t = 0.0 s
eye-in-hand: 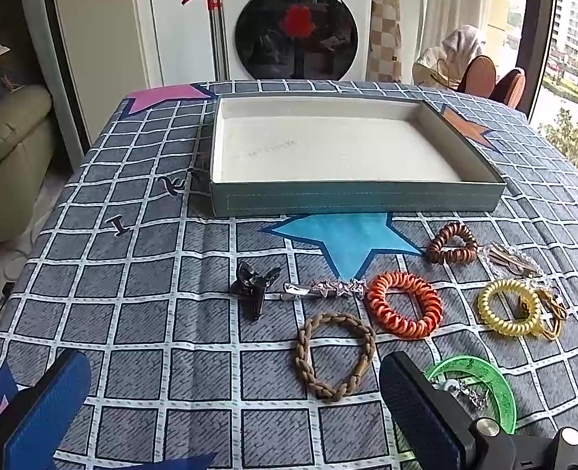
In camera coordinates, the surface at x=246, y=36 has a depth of 118 centimetres.
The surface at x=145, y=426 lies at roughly 16 centimetres from the camera.
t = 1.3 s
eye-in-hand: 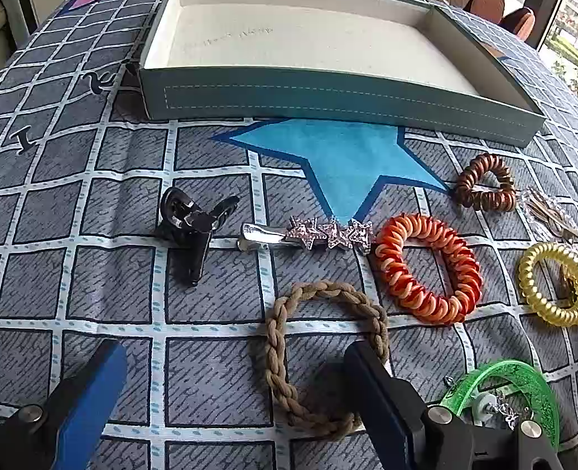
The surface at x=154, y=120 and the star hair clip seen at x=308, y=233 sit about 11 centimetres from each other.
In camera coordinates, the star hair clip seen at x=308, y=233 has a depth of 14 centimetres.
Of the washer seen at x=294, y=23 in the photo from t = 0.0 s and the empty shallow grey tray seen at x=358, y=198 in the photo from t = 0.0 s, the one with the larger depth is the washer.
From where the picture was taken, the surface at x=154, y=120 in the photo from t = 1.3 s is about 18 centimetres away.
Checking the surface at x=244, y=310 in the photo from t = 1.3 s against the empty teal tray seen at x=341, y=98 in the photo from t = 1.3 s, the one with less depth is the surface at x=244, y=310 in the photo from t = 1.3 s.
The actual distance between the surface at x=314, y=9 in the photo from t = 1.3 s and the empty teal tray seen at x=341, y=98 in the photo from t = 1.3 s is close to 21 centimetres.
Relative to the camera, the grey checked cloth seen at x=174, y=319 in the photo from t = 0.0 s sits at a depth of 21 centimetres.
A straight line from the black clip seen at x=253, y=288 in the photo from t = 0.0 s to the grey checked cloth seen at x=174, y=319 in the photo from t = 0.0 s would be 6 centimetres long.
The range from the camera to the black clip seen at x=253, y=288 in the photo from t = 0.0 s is 22 centimetres.
